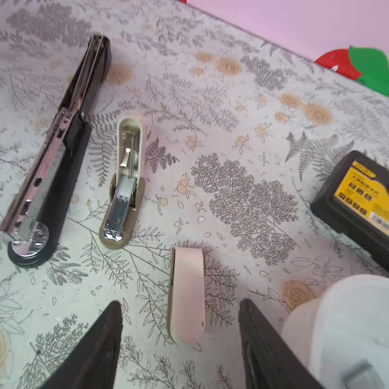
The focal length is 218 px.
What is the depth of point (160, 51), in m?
0.347
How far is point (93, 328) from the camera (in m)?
0.076
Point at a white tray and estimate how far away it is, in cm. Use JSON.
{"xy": [321, 302], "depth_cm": 12.8}
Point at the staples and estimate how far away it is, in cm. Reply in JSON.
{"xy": [360, 376], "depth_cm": 16.3}
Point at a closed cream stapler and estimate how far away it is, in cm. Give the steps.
Location: (186, 297)
Endpoints: (168, 295), (204, 295)
Size in pixels = 204 - 168 = 36 px
Real size: about 2.5 cm
Depth = focal length * real size / size in pixels = 218 * 2.5 / 36 = 15.1 cm
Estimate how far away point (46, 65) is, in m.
0.307
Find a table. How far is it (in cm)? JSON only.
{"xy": [244, 118], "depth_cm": 29.2}
